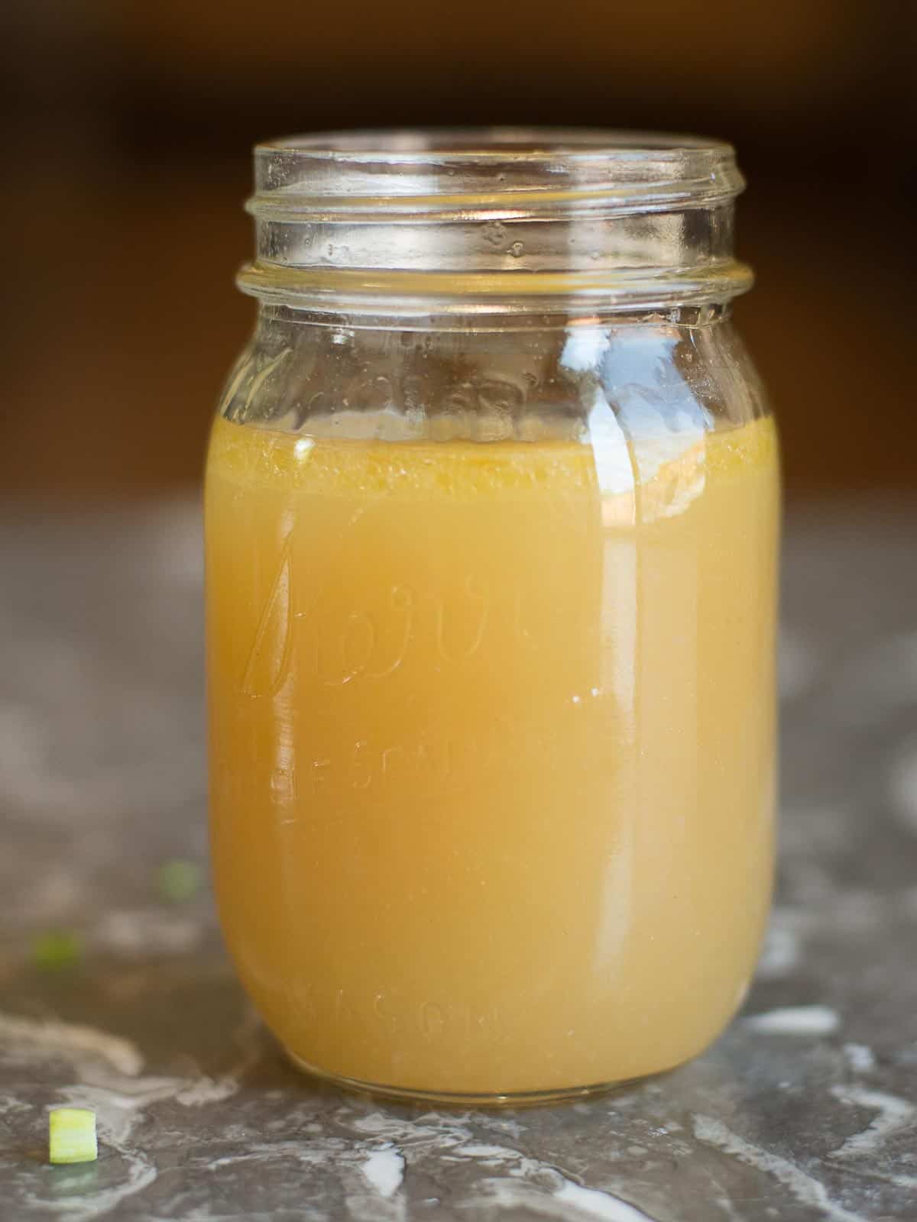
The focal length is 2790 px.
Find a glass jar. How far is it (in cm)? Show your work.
Location: (493, 614)
Endpoints: (493, 1097), (500, 130)
Apparent span = √((500 − 493)² + (1097 − 130)²) = 967 px
True span ≈ 13.4 cm
Depth = focal length × true span ÷ apparent span = 2790 × 13.4 ÷ 967 = 38.7 cm
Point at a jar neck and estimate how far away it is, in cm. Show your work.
Location: (492, 224)
Endpoints: (257, 227), (730, 224)
Apparent span = √((730 − 257)² + (227 − 224)²) = 473 px
True span ≈ 6.5 cm
Depth = focal length × true span ÷ apparent span = 2790 × 6.5 ÷ 473 = 38.3 cm
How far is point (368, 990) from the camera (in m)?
0.39
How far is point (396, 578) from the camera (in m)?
0.38
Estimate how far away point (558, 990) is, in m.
0.39
